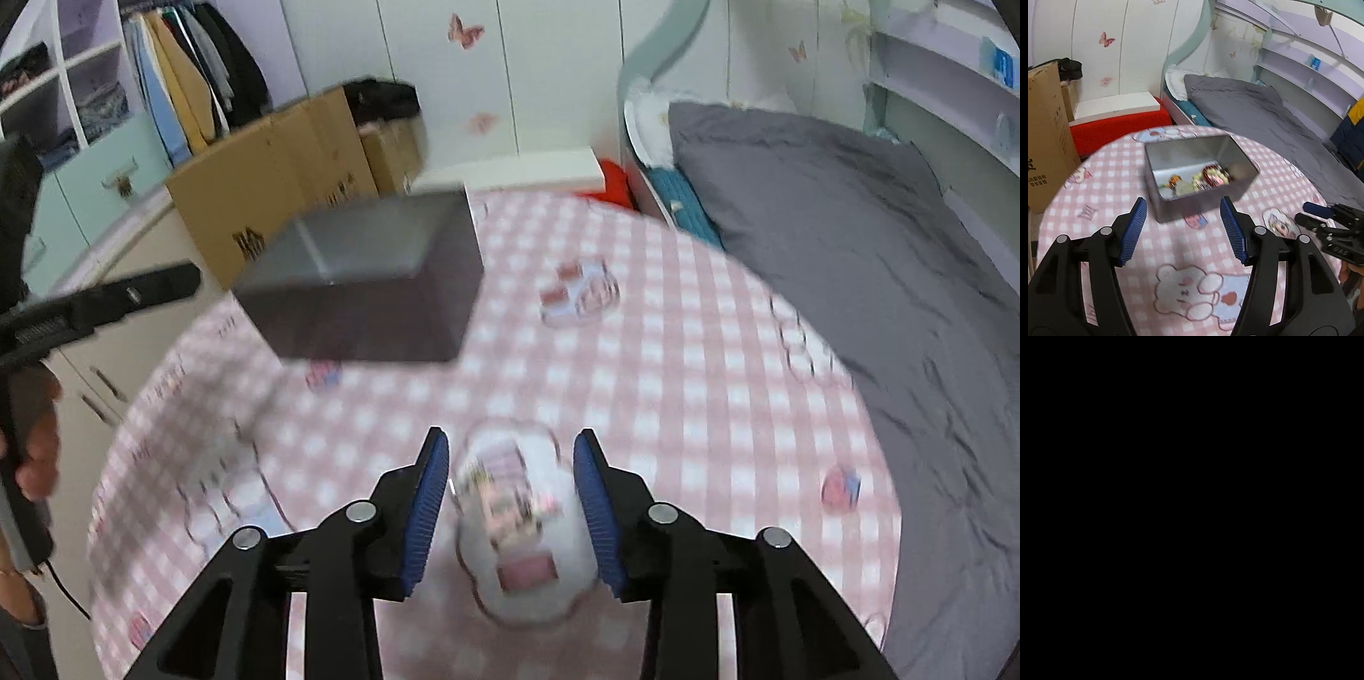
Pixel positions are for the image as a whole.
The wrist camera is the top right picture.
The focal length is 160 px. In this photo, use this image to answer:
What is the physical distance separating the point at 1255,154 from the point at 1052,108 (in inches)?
31.60

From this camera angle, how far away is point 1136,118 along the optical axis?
100.9cm

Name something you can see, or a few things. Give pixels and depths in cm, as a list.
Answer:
- bed (1260, 113): 105.6 cm
- round table (1188, 248): 18.8 cm
- open tin (1197, 170): 28.3 cm

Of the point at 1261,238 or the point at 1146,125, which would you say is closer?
the point at 1261,238

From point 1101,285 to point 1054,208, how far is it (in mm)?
217

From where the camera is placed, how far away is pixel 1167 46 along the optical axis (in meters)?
1.020

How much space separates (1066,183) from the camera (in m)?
0.199

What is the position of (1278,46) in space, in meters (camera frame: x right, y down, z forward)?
(0.969, -1.329, 1.224)

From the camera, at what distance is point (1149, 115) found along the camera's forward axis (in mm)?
1057

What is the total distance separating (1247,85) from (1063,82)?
145.9 cm

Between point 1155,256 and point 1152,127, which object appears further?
point 1152,127

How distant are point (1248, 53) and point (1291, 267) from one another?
1.938 meters

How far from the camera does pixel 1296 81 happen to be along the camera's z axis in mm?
1225

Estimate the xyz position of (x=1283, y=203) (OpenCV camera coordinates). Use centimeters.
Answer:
(17.1, 7.0, 27.4)

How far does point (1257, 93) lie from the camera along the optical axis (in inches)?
50.76

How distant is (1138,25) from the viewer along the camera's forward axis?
776mm

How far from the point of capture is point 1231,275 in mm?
170

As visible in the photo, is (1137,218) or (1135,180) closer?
(1137,218)
